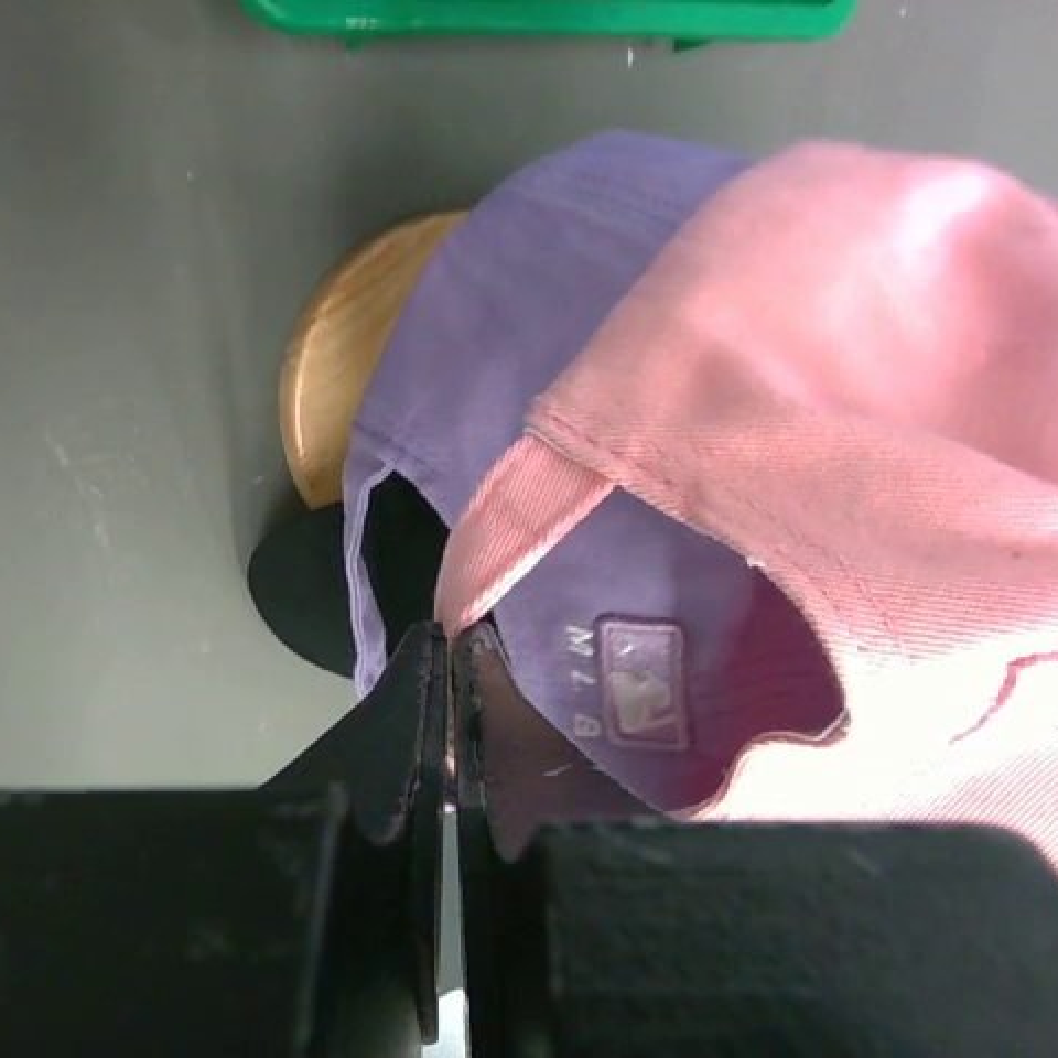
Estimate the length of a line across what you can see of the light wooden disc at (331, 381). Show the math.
Real size ≈ 10.6 cm
Edge pixels: (291, 473), (401, 223)
Size in the image = √((401 − 291)² + (473 − 223)²) = 273 px
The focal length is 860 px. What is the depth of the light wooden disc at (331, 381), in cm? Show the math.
Depth = focal length × real size / size in the image = 860 × 10.6 / 273 = 33.4 cm
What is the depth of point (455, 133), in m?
0.344
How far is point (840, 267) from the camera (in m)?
0.146
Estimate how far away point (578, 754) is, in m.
0.088
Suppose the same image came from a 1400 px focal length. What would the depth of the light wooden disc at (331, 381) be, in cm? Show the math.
Depth = focal length × real size / size in the image = 1400 × 10.6 / 273 = 54.4 cm
